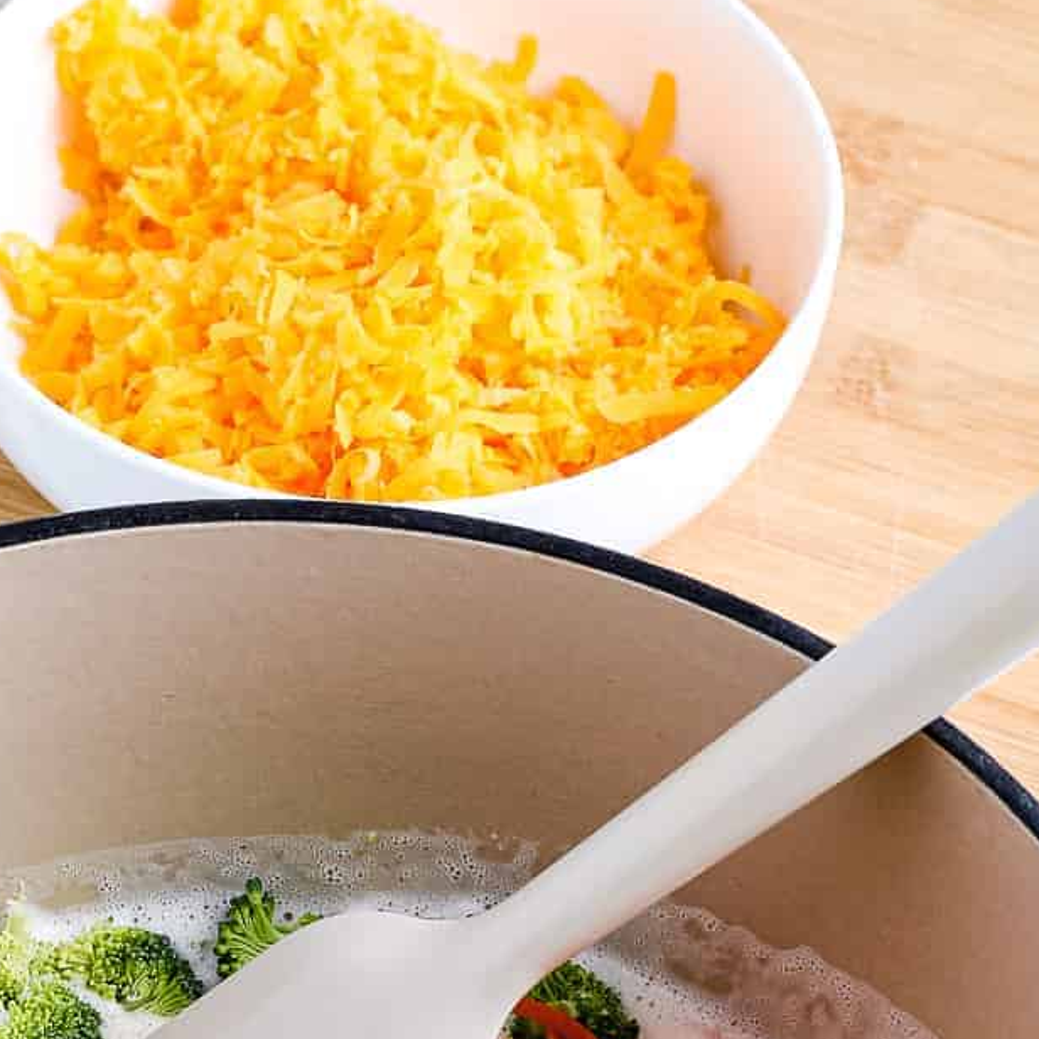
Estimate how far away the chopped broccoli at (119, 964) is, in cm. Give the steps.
Endpoints: (73, 937), (201, 995)
True span ~ 2.4 cm
Apparent span = sqrt((201 - 73)**2 + (995 - 937)**2) = 141 px
Focal length ~ 5290 px
Distance from the camera = focal length * true span / apparent span = 5290 * 2.4 / 141 = 90.0 cm
